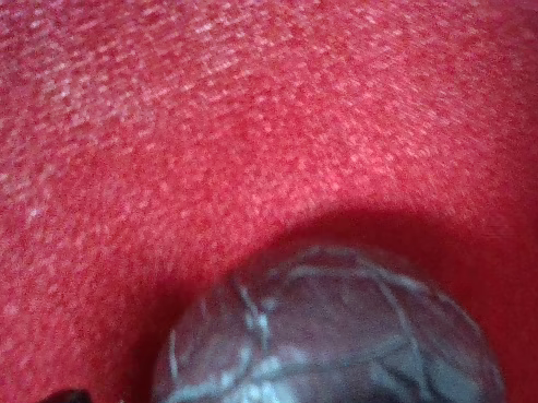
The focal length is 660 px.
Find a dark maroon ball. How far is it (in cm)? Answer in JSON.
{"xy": [327, 393], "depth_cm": 9.5}
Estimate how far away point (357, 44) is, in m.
0.135
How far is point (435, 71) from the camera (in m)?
0.138
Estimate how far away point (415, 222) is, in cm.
14.5
